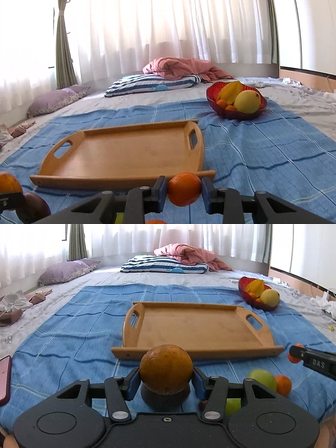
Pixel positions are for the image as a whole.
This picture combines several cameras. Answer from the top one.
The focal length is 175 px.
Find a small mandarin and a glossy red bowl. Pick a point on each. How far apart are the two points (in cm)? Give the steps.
Small mandarin: pixel (184, 189), depth ≈ 12.8 cm
Glossy red bowl: pixel (235, 113), depth ≈ 52.3 cm
Difference across the image ≈ 19.7 cm
Depth difference = 52.3 - 12.8 = 39.5 cm
Distance = √(difference across the image² + depth difference²) = √(19.7² + 39.5²) = 44.1 cm
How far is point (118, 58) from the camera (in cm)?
157.7
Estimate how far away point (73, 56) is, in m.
1.472
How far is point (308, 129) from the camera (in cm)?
40.2
